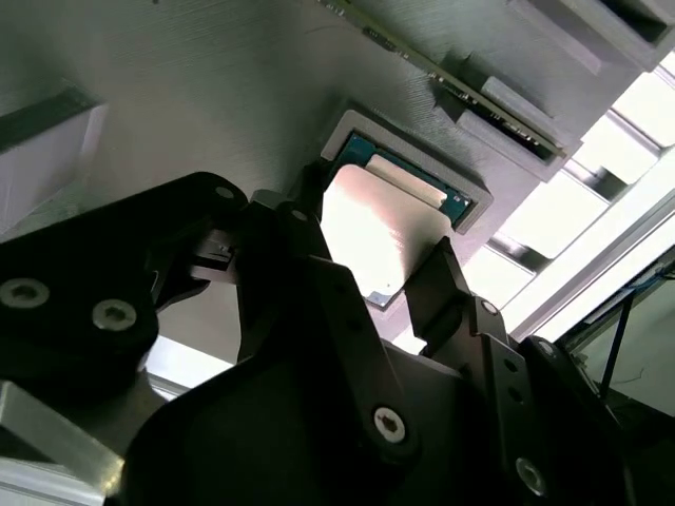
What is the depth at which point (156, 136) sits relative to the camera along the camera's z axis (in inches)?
5.54

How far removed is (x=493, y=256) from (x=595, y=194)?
0.044 meters

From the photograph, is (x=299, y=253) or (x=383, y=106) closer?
(x=299, y=253)

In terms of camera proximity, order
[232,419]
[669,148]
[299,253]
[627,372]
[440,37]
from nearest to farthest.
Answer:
[232,419], [299,253], [440,37], [669,148], [627,372]

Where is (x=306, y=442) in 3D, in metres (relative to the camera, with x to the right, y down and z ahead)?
(-0.005, 0.029, 0.063)

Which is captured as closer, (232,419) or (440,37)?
(232,419)

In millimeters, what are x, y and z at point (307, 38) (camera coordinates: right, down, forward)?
(-9, -63, 123)

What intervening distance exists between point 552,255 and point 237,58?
0.142 metres

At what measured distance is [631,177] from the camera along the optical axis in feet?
0.503

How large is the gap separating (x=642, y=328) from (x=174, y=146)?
4.225ft

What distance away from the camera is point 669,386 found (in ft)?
3.958

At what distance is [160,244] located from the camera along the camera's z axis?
0.085m

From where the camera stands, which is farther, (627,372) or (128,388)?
(627,372)

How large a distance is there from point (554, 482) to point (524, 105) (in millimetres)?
89

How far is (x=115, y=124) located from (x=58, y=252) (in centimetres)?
8.3

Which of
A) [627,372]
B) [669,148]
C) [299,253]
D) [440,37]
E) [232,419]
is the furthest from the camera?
[627,372]

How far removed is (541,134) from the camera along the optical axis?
114 mm

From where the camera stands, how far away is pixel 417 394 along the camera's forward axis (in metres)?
0.081

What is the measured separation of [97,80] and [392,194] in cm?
10.1

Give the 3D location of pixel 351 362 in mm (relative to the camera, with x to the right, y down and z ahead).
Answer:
(3, 19, 71)

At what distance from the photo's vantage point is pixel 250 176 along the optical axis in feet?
0.485

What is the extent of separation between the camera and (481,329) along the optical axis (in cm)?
10.7

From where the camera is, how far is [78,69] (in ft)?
0.423
